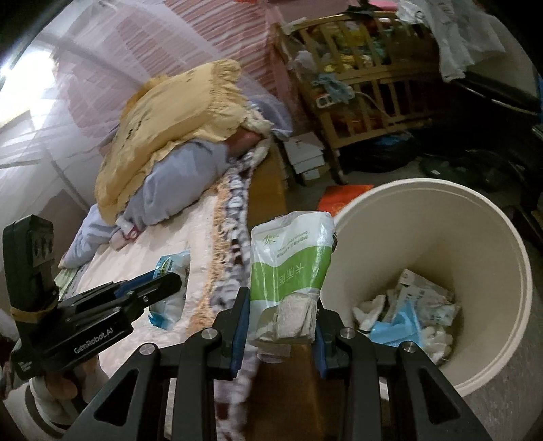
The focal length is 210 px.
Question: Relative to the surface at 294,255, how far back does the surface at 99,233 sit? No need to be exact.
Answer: 61 cm

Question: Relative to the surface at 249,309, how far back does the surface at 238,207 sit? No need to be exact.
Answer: 26 cm

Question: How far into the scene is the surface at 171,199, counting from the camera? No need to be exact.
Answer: 44 cm

